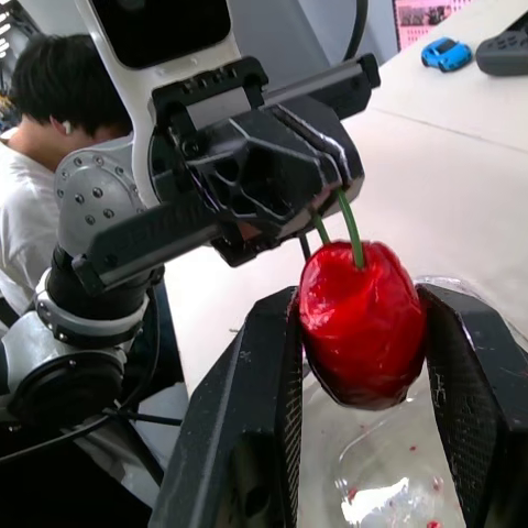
Tell me how long the glossy round cherry is, end to end.
34 mm
What's the minimum gripper opening that fits around the glossy round cherry?
23 mm
